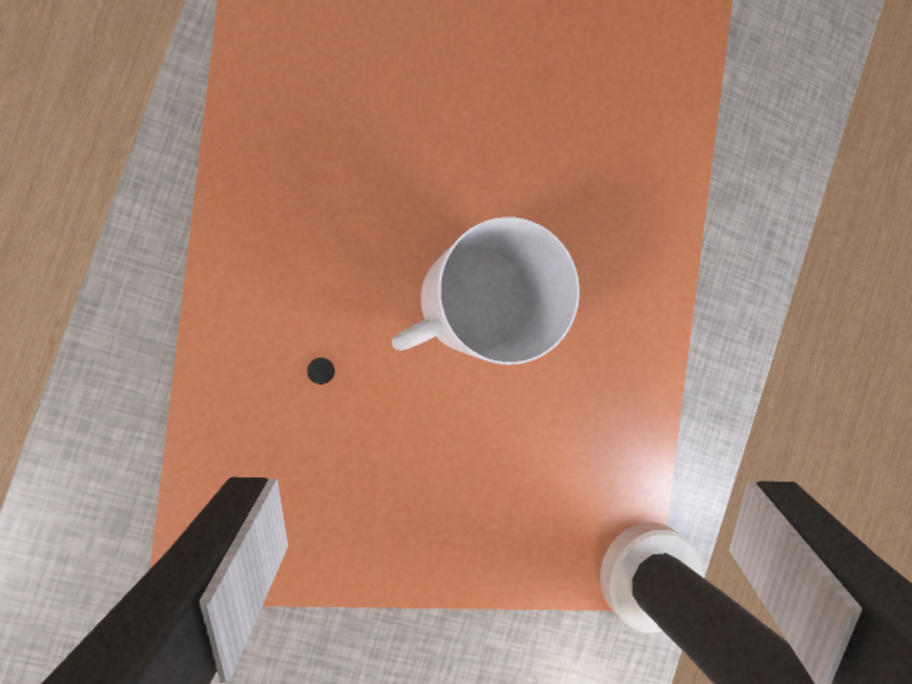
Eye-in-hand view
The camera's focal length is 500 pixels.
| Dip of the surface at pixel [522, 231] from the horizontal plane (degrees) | 89 degrees |
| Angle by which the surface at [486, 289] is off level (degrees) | 0 degrees |
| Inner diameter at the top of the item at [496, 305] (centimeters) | 8.9 cm |
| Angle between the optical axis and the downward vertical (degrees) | 11 degrees |
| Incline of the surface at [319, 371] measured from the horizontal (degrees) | 0 degrees |
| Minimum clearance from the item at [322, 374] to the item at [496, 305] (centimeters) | 5.9 cm |
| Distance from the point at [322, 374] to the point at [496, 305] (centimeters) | 14.9 cm |
